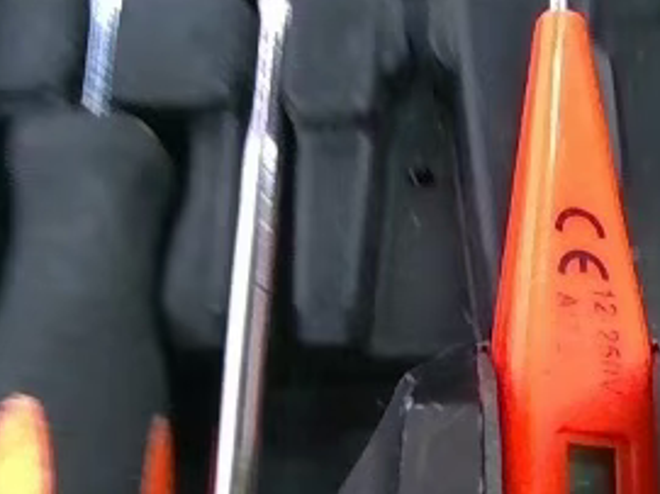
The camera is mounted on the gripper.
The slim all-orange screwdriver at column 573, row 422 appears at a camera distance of 86 millimetres.
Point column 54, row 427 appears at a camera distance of 107 millimetres.
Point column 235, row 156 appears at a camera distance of 125 millimetres.
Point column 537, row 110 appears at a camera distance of 108 millimetres.
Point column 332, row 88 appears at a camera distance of 124 millimetres.
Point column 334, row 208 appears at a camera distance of 120 millimetres.
